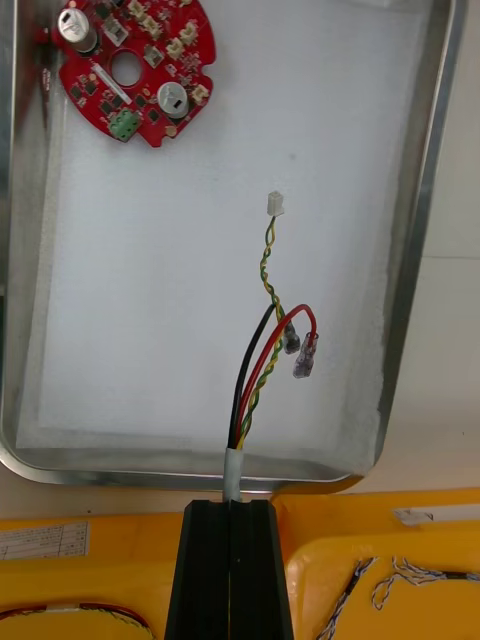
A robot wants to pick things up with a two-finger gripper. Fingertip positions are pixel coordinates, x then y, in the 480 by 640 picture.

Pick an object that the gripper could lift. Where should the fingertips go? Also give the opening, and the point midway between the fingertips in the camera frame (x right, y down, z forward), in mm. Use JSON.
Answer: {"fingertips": [[251, 287], [304, 327]], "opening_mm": 45, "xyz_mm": [31, -8, 261]}

